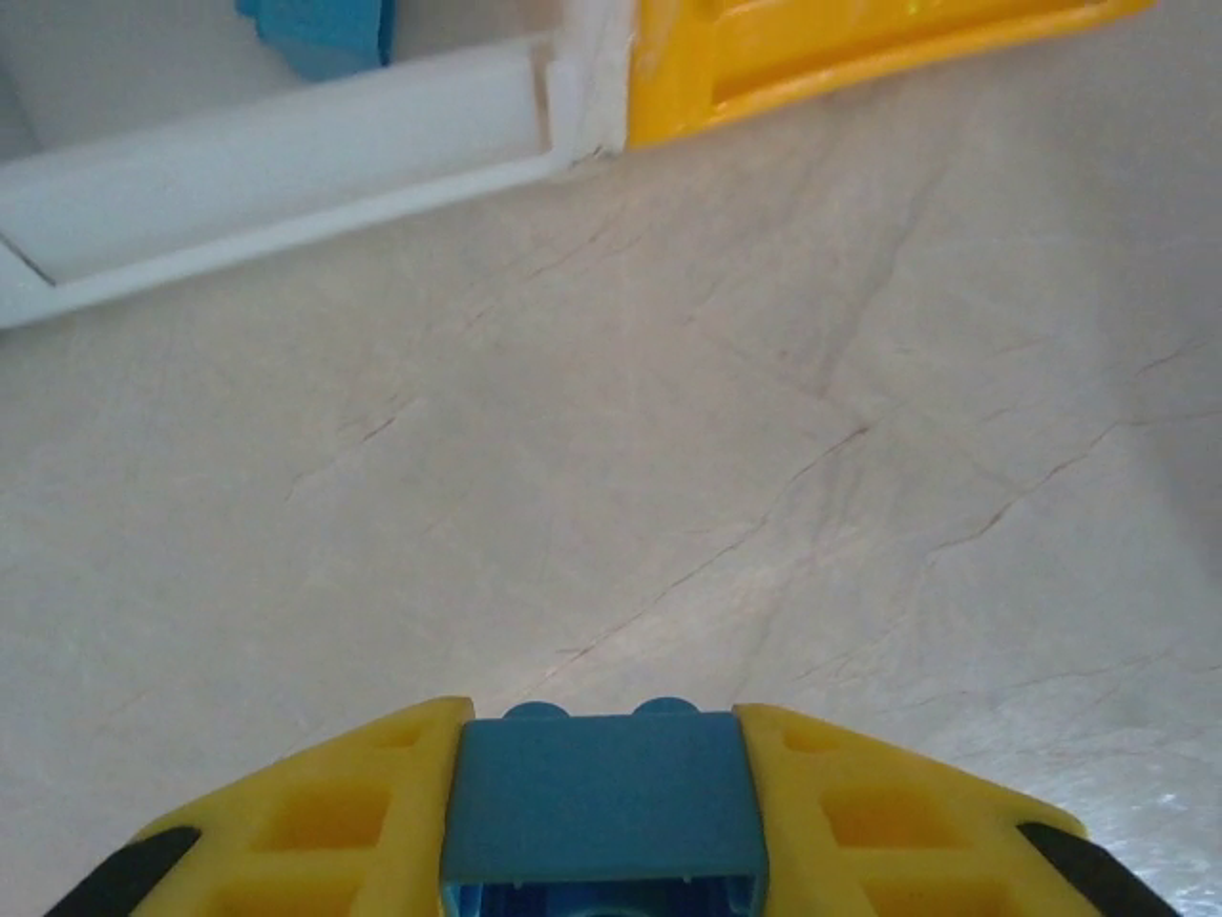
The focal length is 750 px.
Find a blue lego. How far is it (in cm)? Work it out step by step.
Location: (583, 816)
Edge pixels: (449, 807), (757, 807)
Span in pixels = 757 - 449 = 308 px
True span ≈ 2.8 cm
Distance from the camera = focal length × true span / span in pixels = 750 × 2.8 / 308 = 6.8 cm
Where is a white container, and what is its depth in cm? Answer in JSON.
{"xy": [167, 151], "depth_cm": 11.5}
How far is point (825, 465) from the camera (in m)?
0.203
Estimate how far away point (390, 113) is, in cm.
12.2
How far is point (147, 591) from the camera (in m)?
0.176
